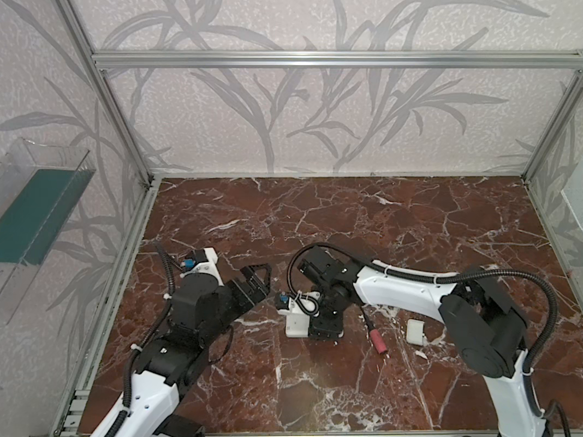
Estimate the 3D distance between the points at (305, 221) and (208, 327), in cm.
53.6
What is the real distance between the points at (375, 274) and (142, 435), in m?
0.40
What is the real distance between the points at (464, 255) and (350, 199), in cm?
35.5
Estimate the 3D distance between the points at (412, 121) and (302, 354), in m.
0.70
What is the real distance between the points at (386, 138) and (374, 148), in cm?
4.8
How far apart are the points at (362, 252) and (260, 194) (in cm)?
36.2
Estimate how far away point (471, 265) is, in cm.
57.1
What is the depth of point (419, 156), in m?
1.25
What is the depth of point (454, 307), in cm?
52.6
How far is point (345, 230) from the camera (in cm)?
111.8
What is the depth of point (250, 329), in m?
0.93
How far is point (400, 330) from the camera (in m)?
0.93
